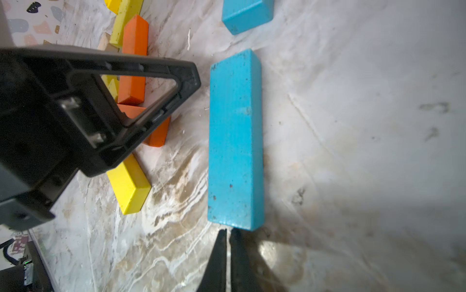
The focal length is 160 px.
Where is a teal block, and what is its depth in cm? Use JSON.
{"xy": [235, 131], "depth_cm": 8.8}
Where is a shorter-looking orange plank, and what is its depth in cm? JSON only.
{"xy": [131, 92], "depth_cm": 16.3}
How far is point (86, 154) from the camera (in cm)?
9.2
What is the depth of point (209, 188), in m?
0.092
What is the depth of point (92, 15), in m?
0.319
